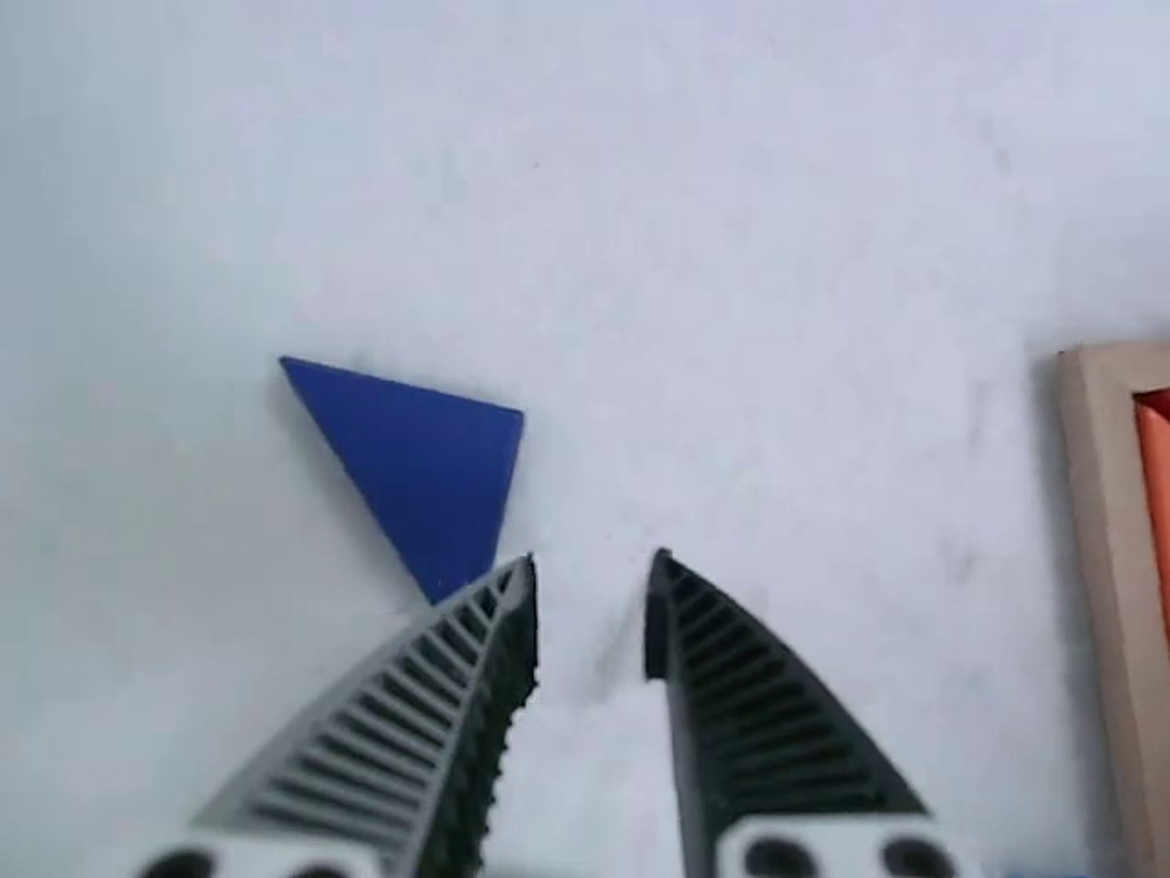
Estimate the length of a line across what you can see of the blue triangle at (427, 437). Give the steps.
Physical span ~ 2.7 cm
Edges: (355, 484), (483, 402)
Apparent span = sqrt((483 - 355)**2 + (484 - 402)**2) = 152 px
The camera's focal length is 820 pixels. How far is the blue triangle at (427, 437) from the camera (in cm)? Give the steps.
Distance = focal length * physical span / apparent span = 820 * 2.7 / 152 = 14.6 cm
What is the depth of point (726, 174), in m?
0.16
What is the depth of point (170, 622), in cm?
15.3
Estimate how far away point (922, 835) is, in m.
0.08
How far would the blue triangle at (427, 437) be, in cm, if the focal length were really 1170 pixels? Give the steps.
Distance = focal length * physical span / apparent span = 1170 * 2.7 / 152 = 20.8 cm
